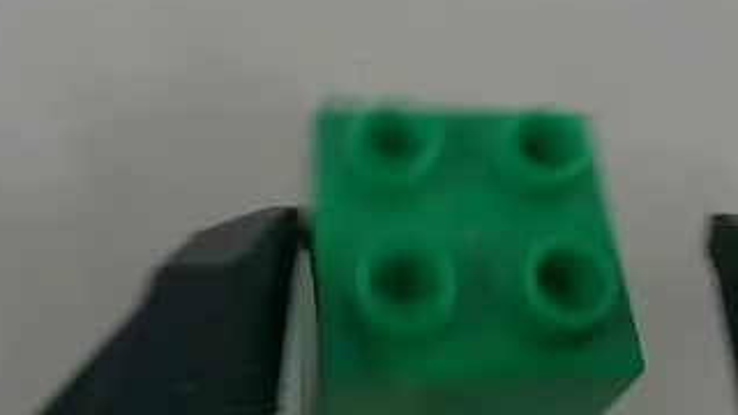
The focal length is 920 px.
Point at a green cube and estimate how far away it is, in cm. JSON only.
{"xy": [467, 289], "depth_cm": 8.9}
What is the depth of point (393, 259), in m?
0.090
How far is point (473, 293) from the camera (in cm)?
8.9
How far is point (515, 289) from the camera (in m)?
0.089
